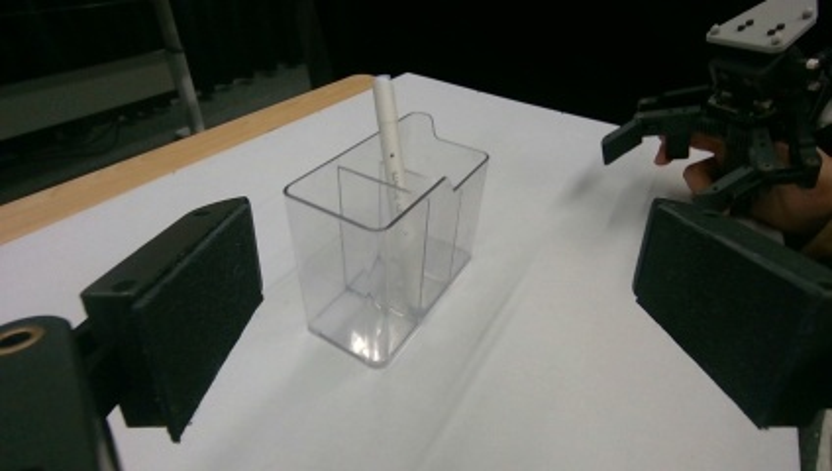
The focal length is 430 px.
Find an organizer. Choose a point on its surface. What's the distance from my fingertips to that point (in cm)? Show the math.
Where the fingertips would meet: at (454, 243), depth ≈ 11.2 cm
Organizer: at (383, 258), depth ≈ 19.7 cm
Ahead = object depth − fingertip depth = 19.7 − 11.2 = 8.5 cm
Right of the fingertips ≈ -2.5 cm
Down from the fingertips ≈ 0.8 cm
Distance = √(ahead² + right² + down²) = √(8.5² + (-2.5)² + 0.8²) = 8.9 cm
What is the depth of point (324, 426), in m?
0.222
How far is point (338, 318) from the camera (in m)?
0.245
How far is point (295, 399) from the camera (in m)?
0.234
